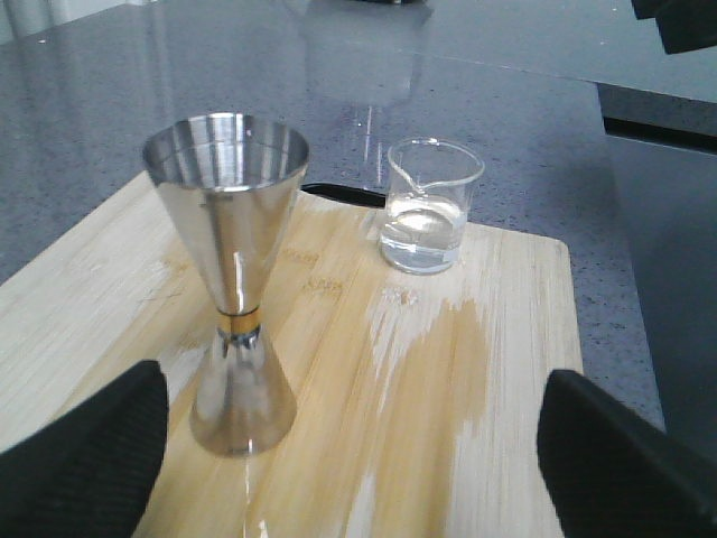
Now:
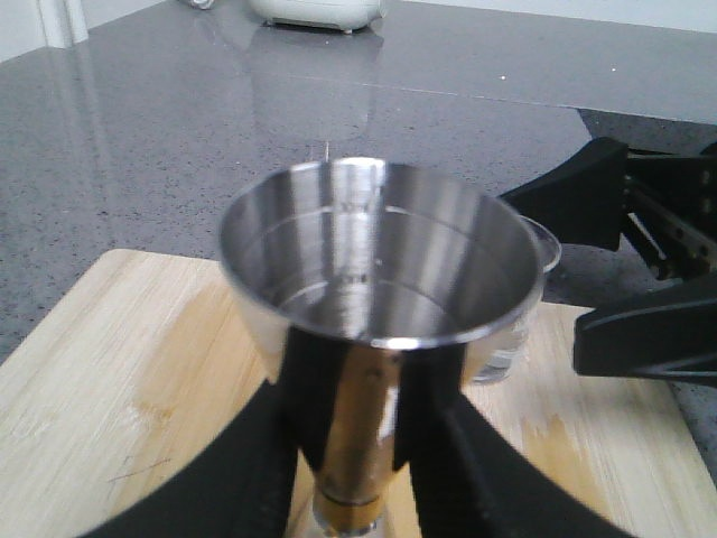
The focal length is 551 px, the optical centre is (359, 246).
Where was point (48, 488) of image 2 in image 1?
[98, 299]
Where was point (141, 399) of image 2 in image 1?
[167, 257]
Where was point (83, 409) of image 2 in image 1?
[126, 259]
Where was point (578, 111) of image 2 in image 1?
[596, 85]
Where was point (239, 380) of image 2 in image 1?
hidden
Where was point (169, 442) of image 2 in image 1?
[182, 284]
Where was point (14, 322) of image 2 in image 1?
[82, 207]
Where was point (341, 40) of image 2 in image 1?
[389, 10]
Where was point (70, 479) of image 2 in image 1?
[112, 296]
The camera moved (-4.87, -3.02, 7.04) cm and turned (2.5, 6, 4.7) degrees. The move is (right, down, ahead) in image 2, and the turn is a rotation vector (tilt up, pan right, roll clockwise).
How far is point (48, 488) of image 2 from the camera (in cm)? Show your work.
Same point in image 1: (98, 299)
Lens distortion: small
Corrected for the turn = (98, 299) rotated by (-2.5, -6, -4.7) degrees = (28, 352)
Parallax in y = 352 - 488 = -136 px
Pixels from centre = 352 - 246 = 106 px
Depth = (focal length · move down - pixels from centre · move ahead) / parallax = (551 · (-3.02) - 106 · 7.04) / (-136) = (-1664.02 - 746.24) / (-136) = -2410.26 / (-136) = 17.7 cm
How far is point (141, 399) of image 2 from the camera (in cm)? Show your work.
Same point in image 1: (167, 257)
Lens distortion: small
Corrected for the turn = (167, 257) rotated by (-2.5, -6, -4.7) degrees = (102, 301)
Parallax in y = 301 - 399 = -98 px
Pixels from centre = 301 - 246 = 55 px
Depth = (focal length · move down - pixels from centre · move ahead) / parallax = (551 · (-3.02) - 55 · 7.04) / (-98) = (-1664.02 - 387.2) / (-98) = -2051.22 / (-98) = 20.9 cm
